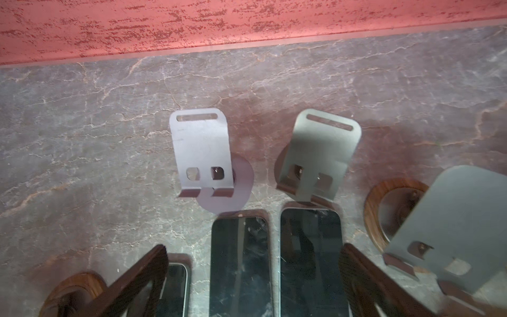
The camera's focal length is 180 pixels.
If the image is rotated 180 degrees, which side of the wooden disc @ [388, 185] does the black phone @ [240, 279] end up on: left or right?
right

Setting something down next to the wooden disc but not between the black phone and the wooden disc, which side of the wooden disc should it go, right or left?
right

